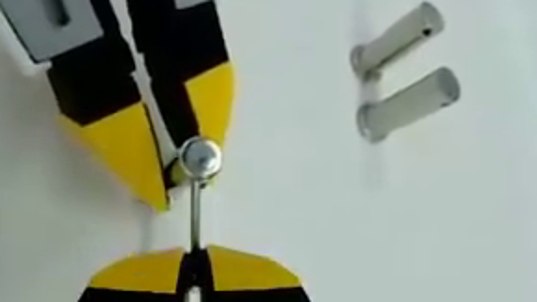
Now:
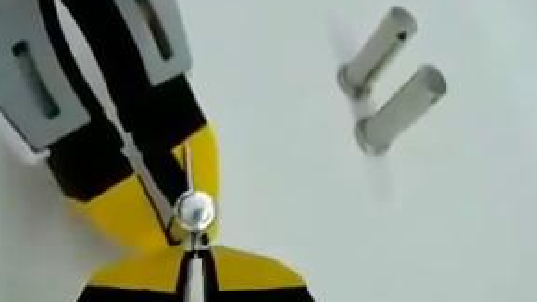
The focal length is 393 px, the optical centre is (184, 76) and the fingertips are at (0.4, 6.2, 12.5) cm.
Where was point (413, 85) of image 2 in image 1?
[427, 84]
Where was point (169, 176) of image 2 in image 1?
[177, 113]
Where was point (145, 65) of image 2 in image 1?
out of view
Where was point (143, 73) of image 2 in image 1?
out of view
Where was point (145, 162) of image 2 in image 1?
[153, 90]
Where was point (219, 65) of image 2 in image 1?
[247, 14]
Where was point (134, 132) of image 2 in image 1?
[146, 55]
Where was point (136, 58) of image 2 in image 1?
out of view
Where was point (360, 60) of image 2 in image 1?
[377, 44]
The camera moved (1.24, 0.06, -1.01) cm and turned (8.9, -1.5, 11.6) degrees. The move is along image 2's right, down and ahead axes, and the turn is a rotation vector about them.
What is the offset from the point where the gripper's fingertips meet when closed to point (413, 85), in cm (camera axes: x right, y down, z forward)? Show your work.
Match in image 1: (427, 84)
Lens distortion: too large to triangulate
Depth by eye ~ 17.7 cm
Right of the camera ~ 11.7 cm
Down from the camera ~ 0.4 cm
Offset = (right, down, depth) - fingertips = (11.7, 0.4, 17.7) - (0.4, 6.2, 12.5) = (11.3, -5.8, 5.2) cm
Between the fingers? no
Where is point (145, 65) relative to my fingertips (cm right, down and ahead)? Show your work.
Match in image 1: out of view, so can't triangulate
Depth by eye ~ 14.1 cm
Right of the camera = (x - centre x) * depth / focal length = (145 - 184) * 14.1 / 393 = -1.4 cm
Down from the camera = (y - centre y) * depth / focal length = (65 - 76) * 14.1 / 393 = -0.4 cm
Offset = (right, down, depth) - fingertips = (-1.4, -0.4, 14.1) - (0.4, 6.2, 12.5) = (-1.8, -6.6, 1.6) cm
Between the fingers? no
